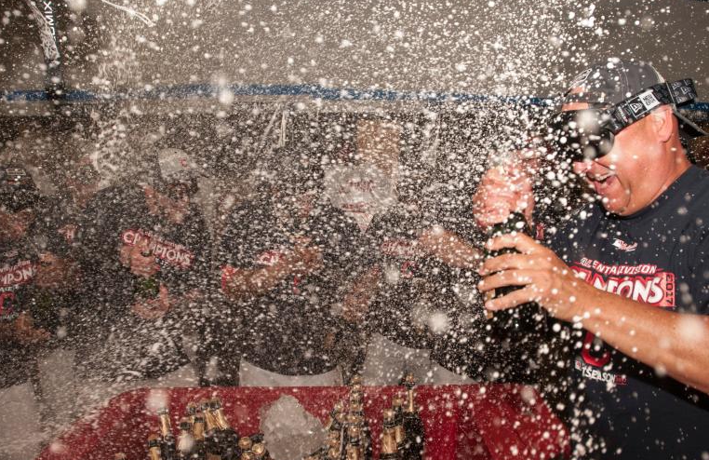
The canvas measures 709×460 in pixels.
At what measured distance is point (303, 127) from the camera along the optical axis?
548cm

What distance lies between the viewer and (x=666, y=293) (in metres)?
1.50

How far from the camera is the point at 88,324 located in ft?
14.1

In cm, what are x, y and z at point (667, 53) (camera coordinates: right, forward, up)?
(349, 520, 196)

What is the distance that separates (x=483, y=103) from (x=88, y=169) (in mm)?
4658

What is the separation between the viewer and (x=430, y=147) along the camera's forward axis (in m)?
5.58

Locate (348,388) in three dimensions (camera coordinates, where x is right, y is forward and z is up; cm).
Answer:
(-3, 233, -80)

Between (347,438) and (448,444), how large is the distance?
51 cm

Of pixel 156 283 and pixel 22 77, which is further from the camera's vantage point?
pixel 22 77

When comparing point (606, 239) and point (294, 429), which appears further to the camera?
point (294, 429)

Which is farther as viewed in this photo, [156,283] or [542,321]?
[156,283]

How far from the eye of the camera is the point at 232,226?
3637 millimetres

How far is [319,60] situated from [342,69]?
10.8 inches

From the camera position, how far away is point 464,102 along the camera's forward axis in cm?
515

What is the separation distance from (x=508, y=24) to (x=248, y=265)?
3.88 metres

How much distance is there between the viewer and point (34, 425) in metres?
3.80

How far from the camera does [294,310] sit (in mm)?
3427

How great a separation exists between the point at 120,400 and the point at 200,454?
1.64ft

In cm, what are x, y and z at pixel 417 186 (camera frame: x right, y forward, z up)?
(72, 533, 49)

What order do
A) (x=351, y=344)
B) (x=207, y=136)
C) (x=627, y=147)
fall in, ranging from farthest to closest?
(x=207, y=136) > (x=351, y=344) > (x=627, y=147)

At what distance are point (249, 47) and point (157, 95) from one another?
1.13 meters

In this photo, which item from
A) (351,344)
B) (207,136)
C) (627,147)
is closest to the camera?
(627,147)

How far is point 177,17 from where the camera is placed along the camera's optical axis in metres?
5.24
